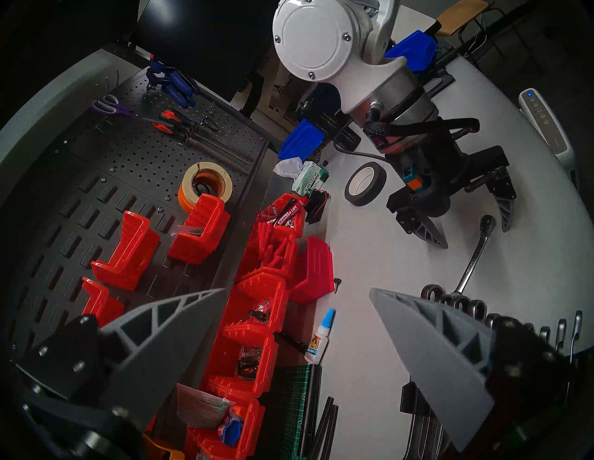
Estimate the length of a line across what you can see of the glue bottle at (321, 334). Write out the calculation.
True size ~ 10.8 cm
Endpoints: (310, 363), (332, 308)
Size in the image = sqrt((332 - 310)**2 + (363 - 308)**2) = 59 px
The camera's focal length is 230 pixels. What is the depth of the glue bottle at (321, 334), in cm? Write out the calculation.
Distance = focal length * true size / size in the image = 230 * 10.8 / 59 = 42.1 cm
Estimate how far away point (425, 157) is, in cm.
20.6
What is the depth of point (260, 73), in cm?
87.5
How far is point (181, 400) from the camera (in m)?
0.340
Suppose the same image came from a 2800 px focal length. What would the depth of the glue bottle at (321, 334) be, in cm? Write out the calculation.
Distance = focal length * true size / size in the image = 2800 * 10.8 / 59 = 512.5 cm
